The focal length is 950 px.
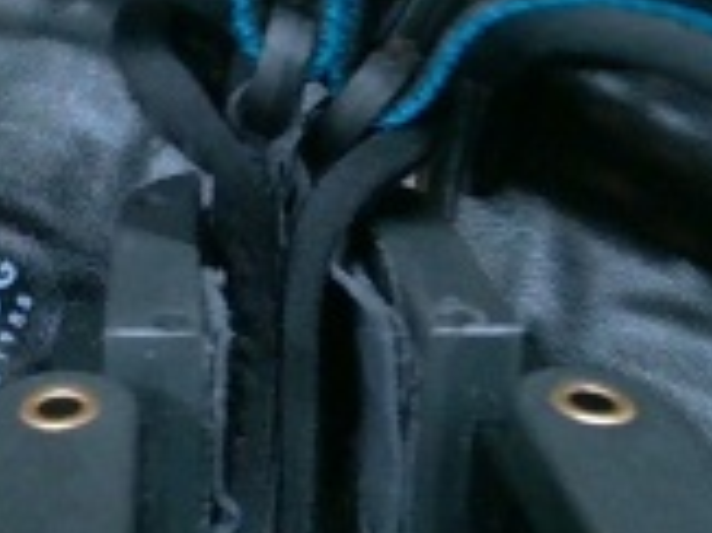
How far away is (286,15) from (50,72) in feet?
0.19

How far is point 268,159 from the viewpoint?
0.322 feet

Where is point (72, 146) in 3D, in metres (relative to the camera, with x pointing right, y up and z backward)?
(-0.042, 0.018, -0.135)

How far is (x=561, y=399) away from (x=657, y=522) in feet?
0.04

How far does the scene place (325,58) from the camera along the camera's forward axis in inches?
3.85

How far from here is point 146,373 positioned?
0.248 ft

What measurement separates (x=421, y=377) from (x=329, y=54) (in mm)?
37

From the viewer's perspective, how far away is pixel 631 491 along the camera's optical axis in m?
0.07

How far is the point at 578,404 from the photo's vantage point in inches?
2.98

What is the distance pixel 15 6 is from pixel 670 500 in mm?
118

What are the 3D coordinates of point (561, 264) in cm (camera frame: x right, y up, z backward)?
(2.7, 0.1, -13.6)

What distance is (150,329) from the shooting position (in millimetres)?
76

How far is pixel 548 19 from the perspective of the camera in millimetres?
96

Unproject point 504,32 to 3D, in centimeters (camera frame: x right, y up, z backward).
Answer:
(1.4, 2.3, -9.6)

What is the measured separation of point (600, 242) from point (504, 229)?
13 mm

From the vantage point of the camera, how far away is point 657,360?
131 millimetres

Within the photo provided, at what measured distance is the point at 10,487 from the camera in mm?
60
